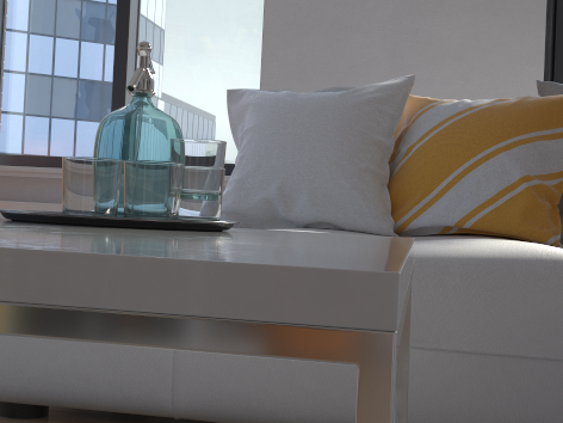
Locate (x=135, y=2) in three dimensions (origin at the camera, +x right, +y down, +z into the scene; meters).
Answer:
(-0.62, -0.89, 4.44)

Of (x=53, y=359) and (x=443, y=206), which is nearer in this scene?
(x=53, y=359)

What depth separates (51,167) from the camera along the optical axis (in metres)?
4.41

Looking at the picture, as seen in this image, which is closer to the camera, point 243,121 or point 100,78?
point 243,121

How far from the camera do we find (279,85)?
12.9 feet

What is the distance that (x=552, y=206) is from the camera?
2.60 meters

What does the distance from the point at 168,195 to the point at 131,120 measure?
0.59 feet

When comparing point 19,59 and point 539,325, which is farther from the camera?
point 19,59

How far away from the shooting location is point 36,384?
7.05ft

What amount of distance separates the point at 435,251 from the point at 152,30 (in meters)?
2.67

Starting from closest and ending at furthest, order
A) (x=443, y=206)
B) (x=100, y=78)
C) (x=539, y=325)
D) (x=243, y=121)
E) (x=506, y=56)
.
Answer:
(x=539, y=325) < (x=443, y=206) < (x=243, y=121) < (x=506, y=56) < (x=100, y=78)

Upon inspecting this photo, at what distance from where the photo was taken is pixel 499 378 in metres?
2.02

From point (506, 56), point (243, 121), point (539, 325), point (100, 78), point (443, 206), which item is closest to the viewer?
point (539, 325)

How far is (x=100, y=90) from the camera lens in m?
4.51

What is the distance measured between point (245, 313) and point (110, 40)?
404cm

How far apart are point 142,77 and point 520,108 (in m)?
1.46

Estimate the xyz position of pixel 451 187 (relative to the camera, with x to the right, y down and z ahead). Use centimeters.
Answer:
(41, -6, 263)

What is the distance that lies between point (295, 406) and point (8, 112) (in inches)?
114

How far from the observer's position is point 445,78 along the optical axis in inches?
152

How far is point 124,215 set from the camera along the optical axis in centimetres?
133

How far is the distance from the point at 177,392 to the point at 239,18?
260cm

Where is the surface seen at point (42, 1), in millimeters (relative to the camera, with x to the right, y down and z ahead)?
(-1051, -923, 4552)

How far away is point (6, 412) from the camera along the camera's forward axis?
226 centimetres
